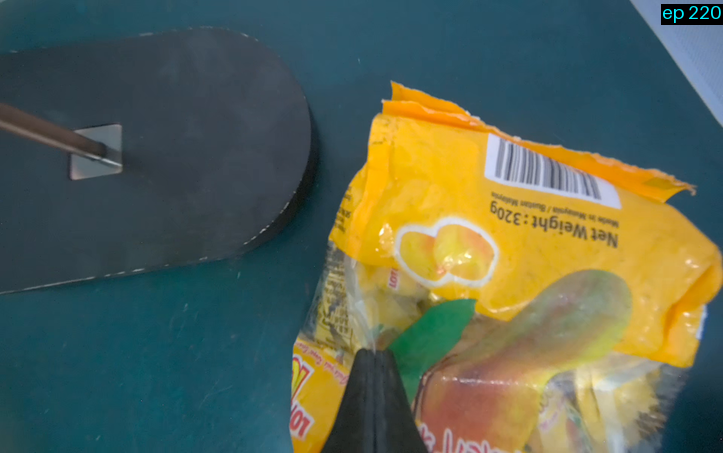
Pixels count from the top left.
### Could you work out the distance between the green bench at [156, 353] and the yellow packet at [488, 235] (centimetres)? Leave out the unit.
17.4

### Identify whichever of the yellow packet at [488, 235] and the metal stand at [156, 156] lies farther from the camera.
metal stand

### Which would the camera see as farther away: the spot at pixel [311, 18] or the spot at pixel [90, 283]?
spot at pixel [311, 18]

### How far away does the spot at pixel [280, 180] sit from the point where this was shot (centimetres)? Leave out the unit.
13.2

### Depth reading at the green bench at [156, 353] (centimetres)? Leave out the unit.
13.6

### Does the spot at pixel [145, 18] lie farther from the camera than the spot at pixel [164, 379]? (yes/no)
Yes.

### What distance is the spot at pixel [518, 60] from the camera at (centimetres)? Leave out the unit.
16.7

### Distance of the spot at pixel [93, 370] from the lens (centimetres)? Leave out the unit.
13.4

